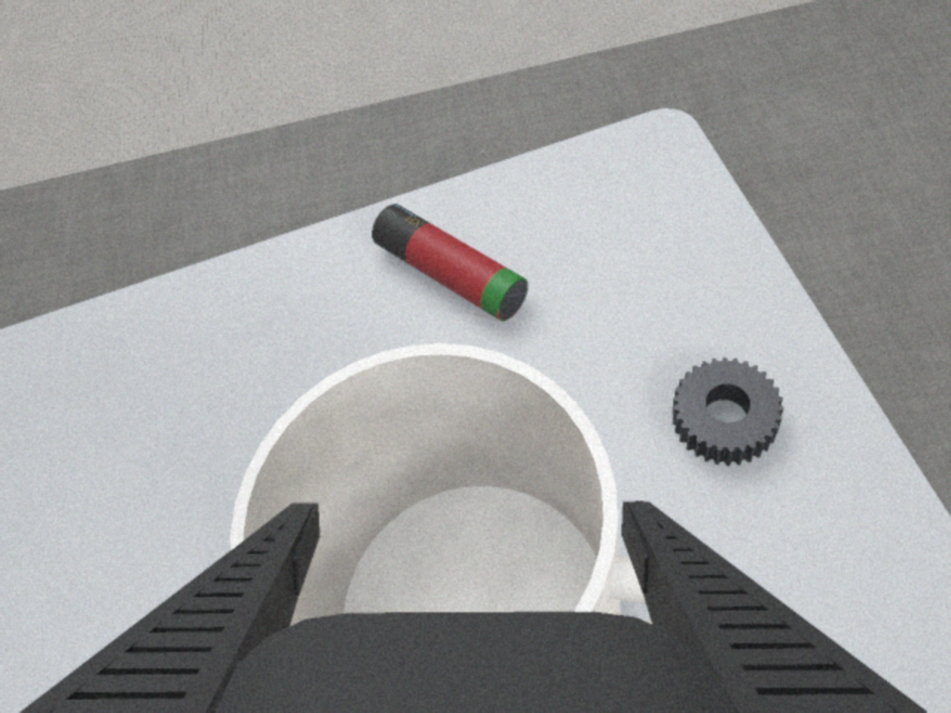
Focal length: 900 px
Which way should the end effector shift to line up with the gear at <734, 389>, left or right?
right
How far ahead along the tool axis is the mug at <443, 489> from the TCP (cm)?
11.4 cm
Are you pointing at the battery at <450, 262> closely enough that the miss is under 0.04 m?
yes
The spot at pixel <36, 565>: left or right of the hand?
left
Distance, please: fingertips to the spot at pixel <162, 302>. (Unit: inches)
9.2 in
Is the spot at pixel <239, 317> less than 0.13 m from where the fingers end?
no
